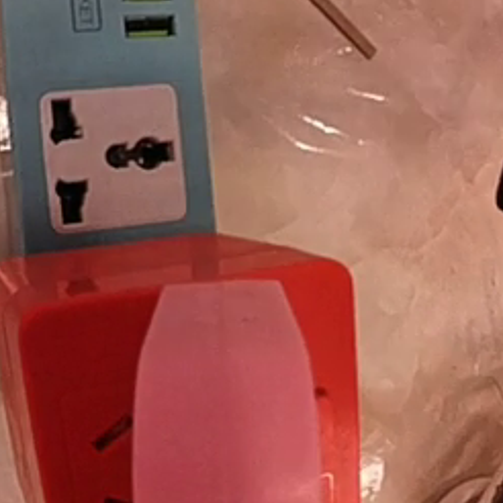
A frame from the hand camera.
Pulled directly away from the camera, would the white plug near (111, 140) lead the way ahead of the red cube adapter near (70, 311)? Answer in JSON.
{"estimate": "yes"}
When painting this scene from back to front, would the red cube adapter be painted after the white plug? Answer in JSON.
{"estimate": "yes"}
For a person standing where the camera is and facing the same way, which hand, left or right, is nearer to the red cube adapter? Answer in JSON.
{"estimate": "left"}
If the centre marker had to be moved to sit on the red cube adapter, should the marker go left or right? Answer in JSON.
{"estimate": "left"}
